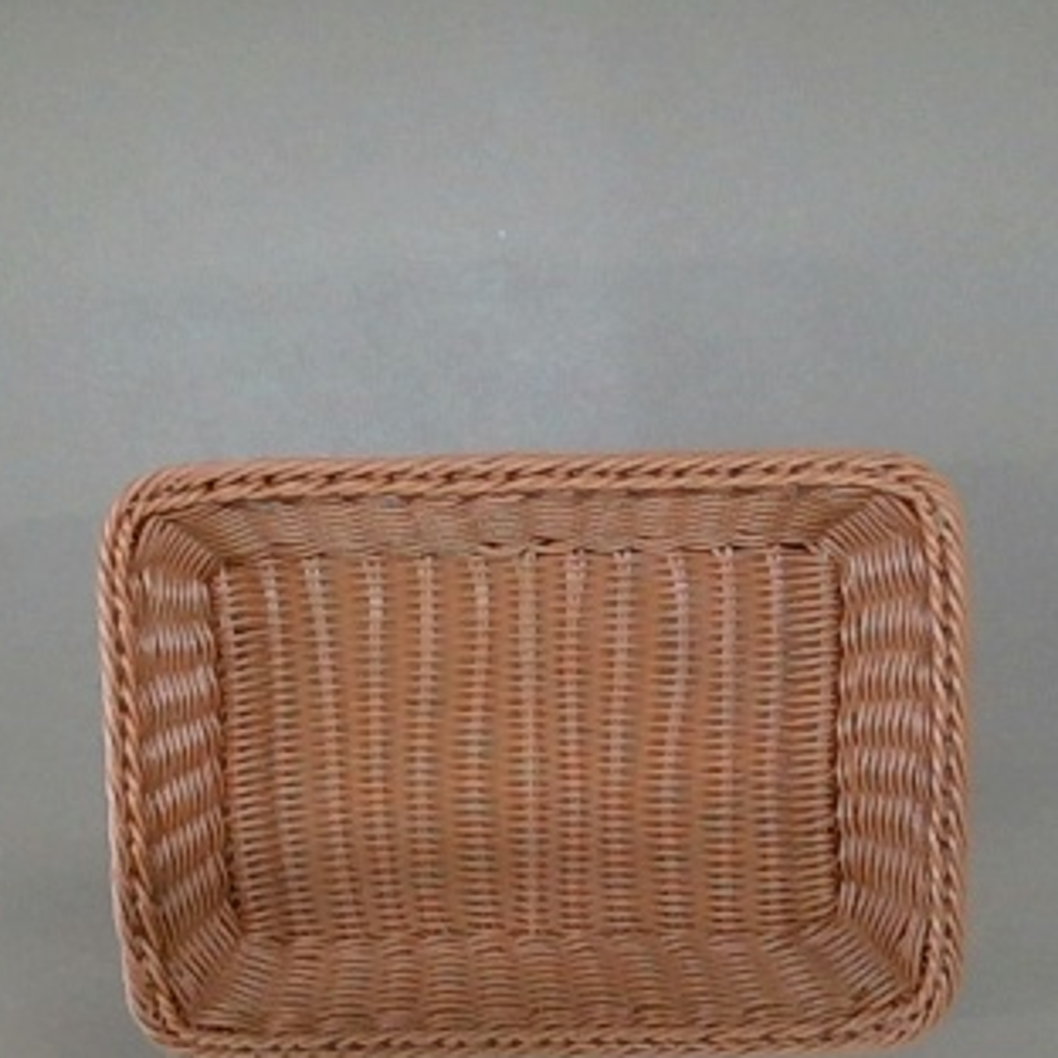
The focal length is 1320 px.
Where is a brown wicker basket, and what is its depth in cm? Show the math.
Pixel: (510, 751)
Edge pixels: (111, 762), (962, 750)
Size in the image = √((962 - 111)² + (762 - 750)²) = 851 px
Real size ≈ 34.0 cm
Distance from the camera = focal length · real size / size in the image = 1320 · 34.0 / 851 = 52.7 cm
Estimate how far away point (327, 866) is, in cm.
59.0
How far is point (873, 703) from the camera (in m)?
0.56
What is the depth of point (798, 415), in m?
0.57
